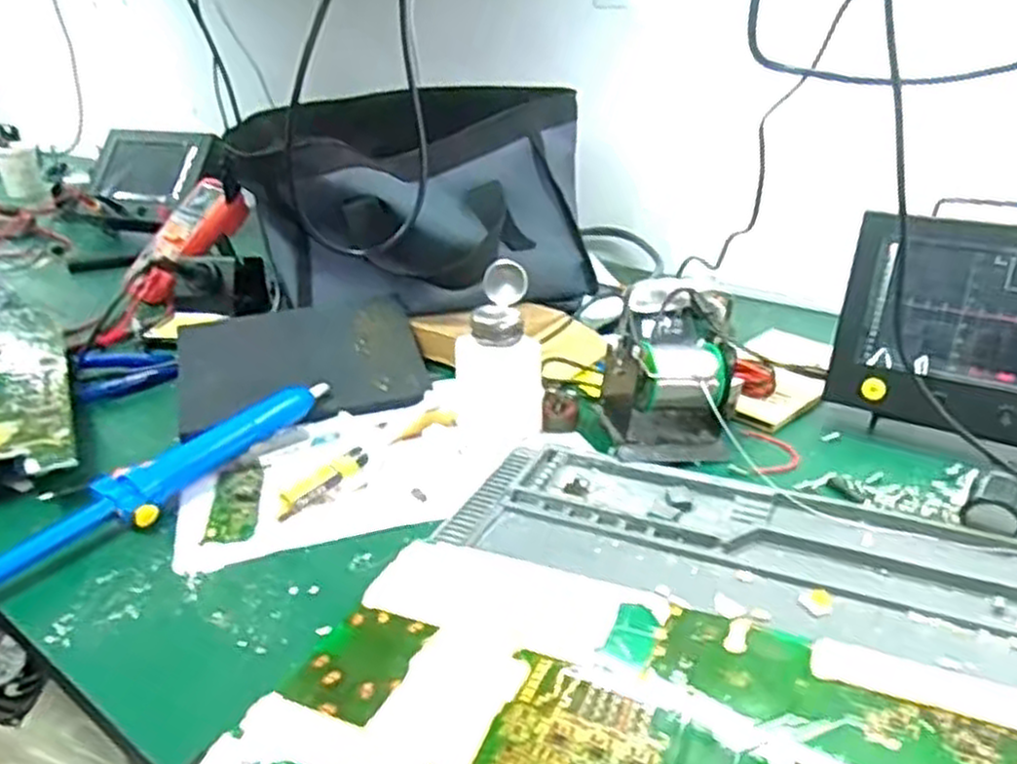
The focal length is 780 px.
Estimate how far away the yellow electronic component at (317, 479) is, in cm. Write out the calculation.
Edge pixels: (277, 511), (367, 453)
True size ≈ 7.5 cm
Size in the image = √((367 - 277)² + (511 - 453)²) = 107 px
Depth = focal length × true size / size in the image = 780 × 7.5 / 107 = 54.7 cm
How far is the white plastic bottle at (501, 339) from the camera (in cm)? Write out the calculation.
Edge pixels: (500, 258), (516, 434)
True size ≈ 13.8 cm
Size in the image = √((516 - 500)² + (434 - 258)²) = 177 px
Depth = focal length × true size / size in the image = 780 × 13.8 / 177 = 60.8 cm
